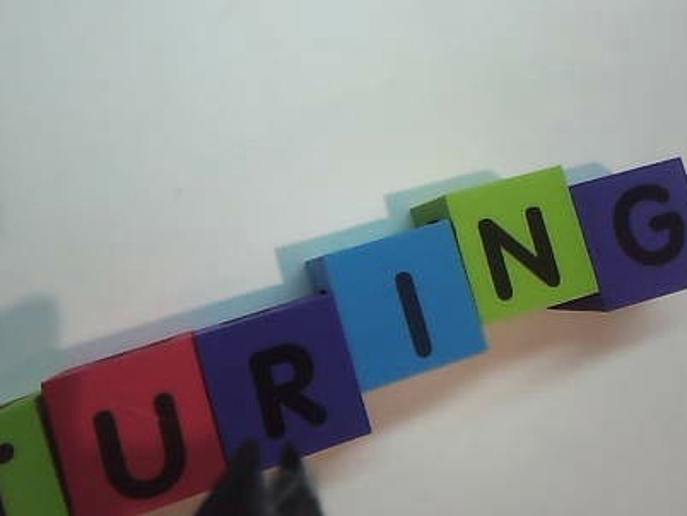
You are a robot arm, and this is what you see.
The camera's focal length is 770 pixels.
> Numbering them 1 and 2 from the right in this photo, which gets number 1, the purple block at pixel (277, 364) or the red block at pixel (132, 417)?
the purple block
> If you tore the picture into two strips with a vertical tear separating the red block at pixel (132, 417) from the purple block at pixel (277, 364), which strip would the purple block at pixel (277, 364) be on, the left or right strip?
right
